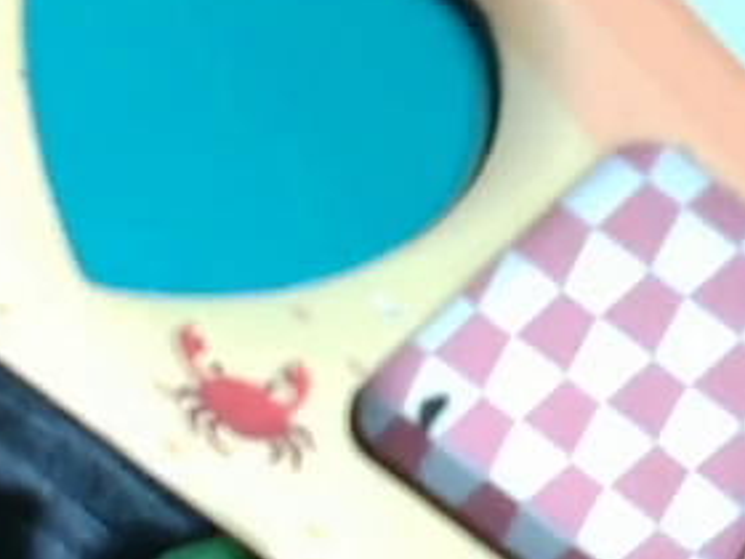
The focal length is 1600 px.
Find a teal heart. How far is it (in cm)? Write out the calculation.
Pixel: (262, 105)
Endpoints: (27, 57), (493, 57)
Apparent size = 493 - 27 = 466 px
Physical size ≈ 2.6 cm
Depth = focal length * physical size / apparent size = 1600 * 2.6 / 466 = 8.9 cm
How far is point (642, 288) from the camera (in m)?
0.098
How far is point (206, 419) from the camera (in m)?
0.101
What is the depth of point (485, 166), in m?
0.094
